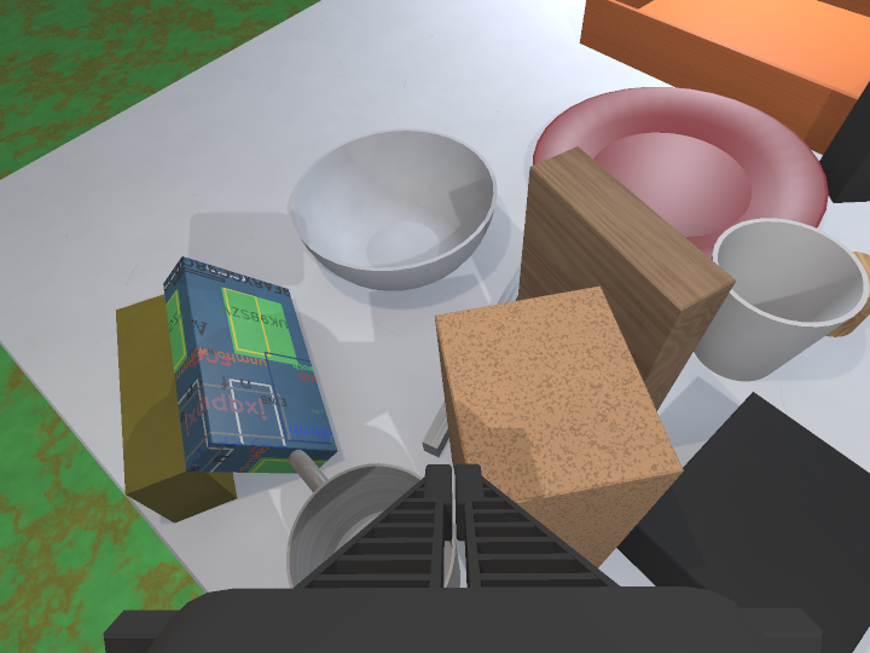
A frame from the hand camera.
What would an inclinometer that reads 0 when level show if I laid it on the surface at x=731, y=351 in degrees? 81
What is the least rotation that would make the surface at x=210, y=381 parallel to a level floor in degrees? 49
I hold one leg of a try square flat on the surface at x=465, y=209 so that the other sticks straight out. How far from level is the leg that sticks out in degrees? 38
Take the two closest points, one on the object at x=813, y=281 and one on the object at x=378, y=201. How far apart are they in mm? 146
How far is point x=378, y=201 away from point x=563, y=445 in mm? 345
